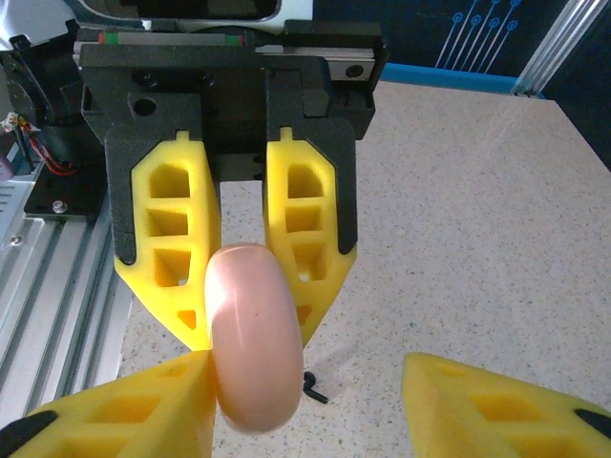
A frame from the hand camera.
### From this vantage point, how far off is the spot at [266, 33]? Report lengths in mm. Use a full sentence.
From the viewpoint of this photo, the spot at [266, 33] is 117 mm away.

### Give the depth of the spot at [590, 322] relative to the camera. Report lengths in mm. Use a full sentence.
The distance between the lens and the spot at [590, 322] is 427 mm.

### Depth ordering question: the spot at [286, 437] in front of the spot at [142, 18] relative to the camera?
No

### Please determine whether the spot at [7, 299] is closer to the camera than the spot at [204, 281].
No

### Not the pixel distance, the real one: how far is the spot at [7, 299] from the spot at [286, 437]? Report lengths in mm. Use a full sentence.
The spot at [7, 299] and the spot at [286, 437] are 279 mm apart.

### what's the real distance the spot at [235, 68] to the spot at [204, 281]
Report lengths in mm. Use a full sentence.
The vector from the spot at [235, 68] to the spot at [204, 281] has a length of 61 mm.

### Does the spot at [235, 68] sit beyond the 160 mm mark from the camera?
No

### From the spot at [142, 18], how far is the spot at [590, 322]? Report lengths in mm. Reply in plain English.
Straight-line distance, the spot at [142, 18] to the spot at [590, 322]: 520 mm.

